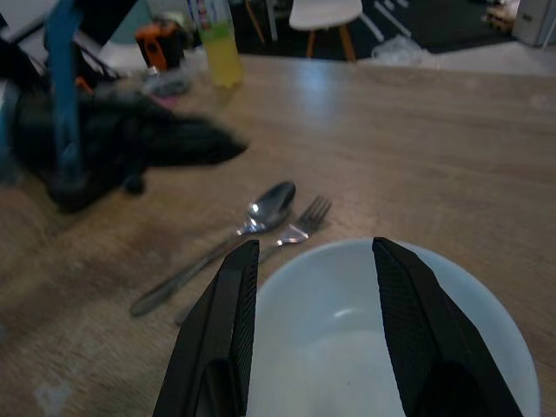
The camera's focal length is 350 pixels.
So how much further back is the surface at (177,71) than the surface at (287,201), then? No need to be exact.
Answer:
33 cm.
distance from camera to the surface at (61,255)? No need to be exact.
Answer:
34 cm.
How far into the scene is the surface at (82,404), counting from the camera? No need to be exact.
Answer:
22 cm.
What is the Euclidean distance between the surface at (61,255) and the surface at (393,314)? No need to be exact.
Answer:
35 cm.
